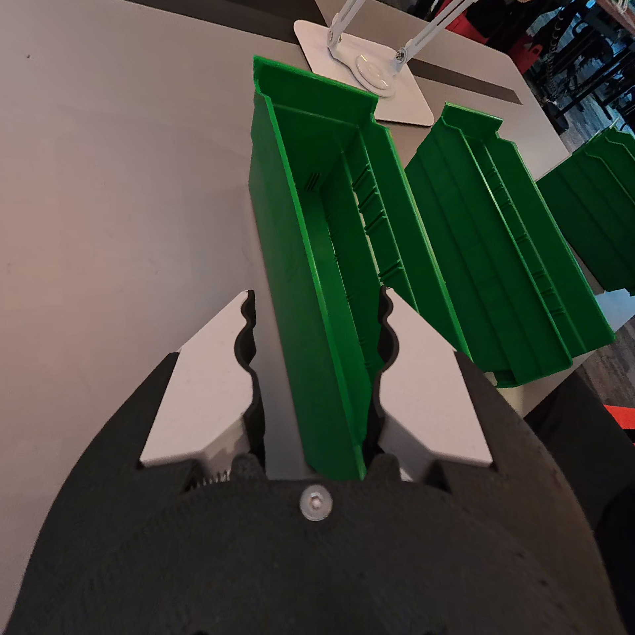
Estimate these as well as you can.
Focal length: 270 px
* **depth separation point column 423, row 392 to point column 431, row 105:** 40 centimetres.
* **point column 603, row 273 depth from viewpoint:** 53 centimetres.
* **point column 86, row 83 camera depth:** 23 centimetres.
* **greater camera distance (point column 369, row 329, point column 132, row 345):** Point column 369, row 329.
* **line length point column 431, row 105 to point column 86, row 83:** 51 centimetres.
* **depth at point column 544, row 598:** 4 centimetres.
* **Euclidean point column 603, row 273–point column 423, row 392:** 71 centimetres.
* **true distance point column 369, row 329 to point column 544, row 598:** 21 centimetres.
